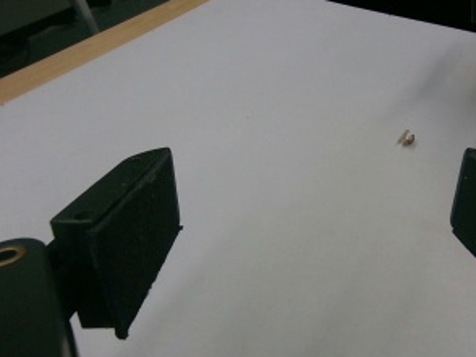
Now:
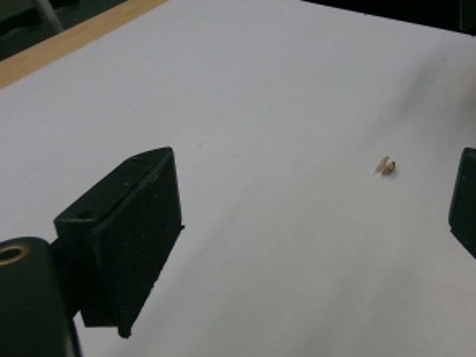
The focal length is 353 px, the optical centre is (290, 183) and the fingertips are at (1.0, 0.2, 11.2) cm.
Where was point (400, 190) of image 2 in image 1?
[417, 161]
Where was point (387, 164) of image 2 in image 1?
[407, 137]
